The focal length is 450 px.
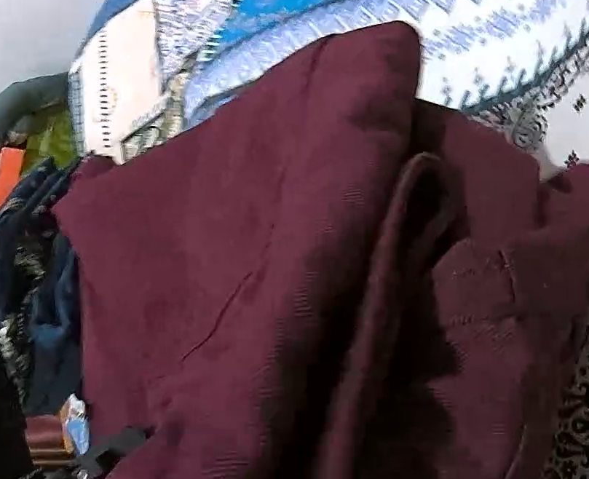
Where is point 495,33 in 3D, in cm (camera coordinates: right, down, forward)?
(9.3, -10.7, 19.0)

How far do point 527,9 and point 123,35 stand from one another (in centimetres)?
56.0

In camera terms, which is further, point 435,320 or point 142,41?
point 142,41

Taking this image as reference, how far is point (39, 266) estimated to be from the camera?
343 millimetres

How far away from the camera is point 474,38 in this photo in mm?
198

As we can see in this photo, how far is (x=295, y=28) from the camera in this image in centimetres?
28.1

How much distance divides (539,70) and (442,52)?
0.059 metres

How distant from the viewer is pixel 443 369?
3.51 inches

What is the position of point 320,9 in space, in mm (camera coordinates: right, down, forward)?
(13, -157, 276)

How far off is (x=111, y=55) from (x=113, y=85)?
0.056 m

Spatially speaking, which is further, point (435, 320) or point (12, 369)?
point (12, 369)

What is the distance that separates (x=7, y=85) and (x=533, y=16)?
6.263 ft

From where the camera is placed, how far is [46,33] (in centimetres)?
132.7

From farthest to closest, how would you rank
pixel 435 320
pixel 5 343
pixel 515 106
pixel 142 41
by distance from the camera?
1. pixel 142 41
2. pixel 5 343
3. pixel 515 106
4. pixel 435 320

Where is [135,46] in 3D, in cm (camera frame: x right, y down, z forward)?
(-22.2, -27.4, 55.8)

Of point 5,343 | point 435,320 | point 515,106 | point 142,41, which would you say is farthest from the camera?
point 142,41

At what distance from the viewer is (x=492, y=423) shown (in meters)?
0.081

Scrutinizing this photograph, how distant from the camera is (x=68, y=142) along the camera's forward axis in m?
1.569

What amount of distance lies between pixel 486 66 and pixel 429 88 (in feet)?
0.103

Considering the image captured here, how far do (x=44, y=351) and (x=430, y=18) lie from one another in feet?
1.214

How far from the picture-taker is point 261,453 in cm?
7.6

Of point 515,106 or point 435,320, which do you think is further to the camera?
point 515,106

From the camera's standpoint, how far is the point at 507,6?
0.189 meters
